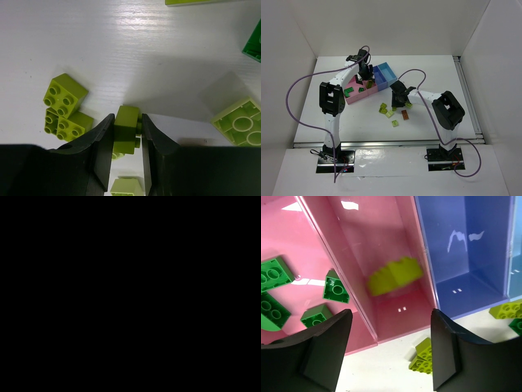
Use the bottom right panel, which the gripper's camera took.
Q: How far ahead of your fingertips is the dark blue bin at (x=465, y=257), counting only the way the gripper faces?
A: 2 inches
B: 1 inch
C: 4 inches
D: 7 inches
A: C
Q: How big is the sideways gap from the hand to the dark blue bin at (x=465, y=257), and which way?
A: 4 inches to the left
B: 4 inches to the right
A: B
Q: Straight-line distance, gripper fingertips to the yellow-green brick at (x=395, y=276)?
A: 3 inches
B: 5 inches
C: 2 inches
A: C
